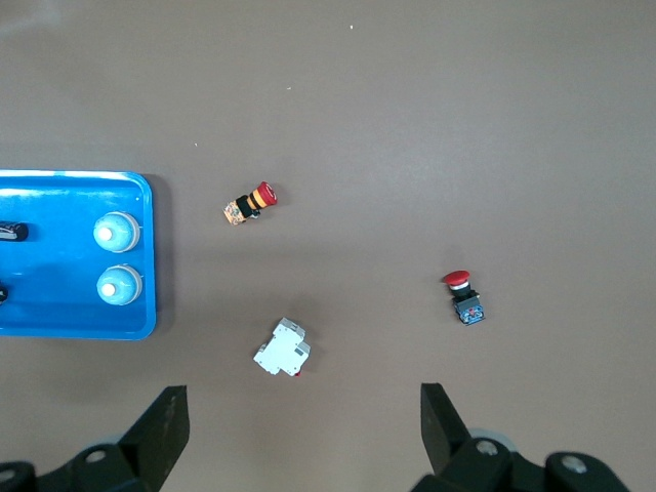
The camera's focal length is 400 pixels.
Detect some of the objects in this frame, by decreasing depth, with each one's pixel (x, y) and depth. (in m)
- blue plastic tray: [50, 277]; 0.646 m
- toy figurine: [287, 351]; 0.609 m
- black cylindrical object: [12, 232]; 0.607 m
- light blue bottle: [121, 284]; 0.597 m
- toy figurine: [466, 304]; 0.596 m
- toy figurine: [245, 207]; 0.593 m
- light blue bottle: [118, 232]; 0.591 m

